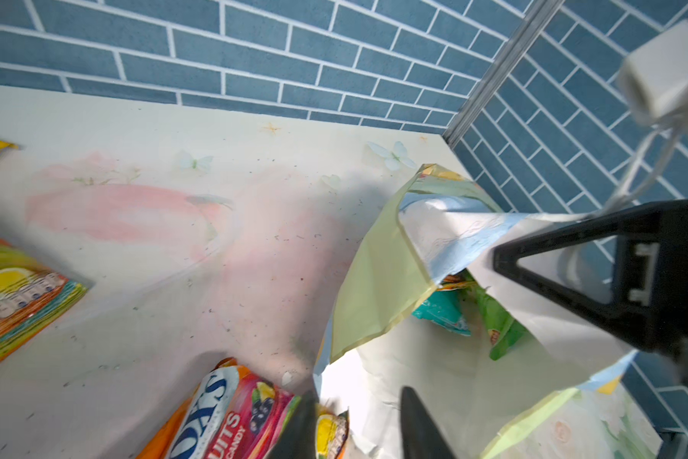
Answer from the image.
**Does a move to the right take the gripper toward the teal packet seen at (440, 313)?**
yes

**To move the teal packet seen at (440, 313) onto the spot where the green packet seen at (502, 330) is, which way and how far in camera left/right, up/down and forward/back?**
6.0 centimeters right, 1.1 centimeters down, 2.5 centimeters back

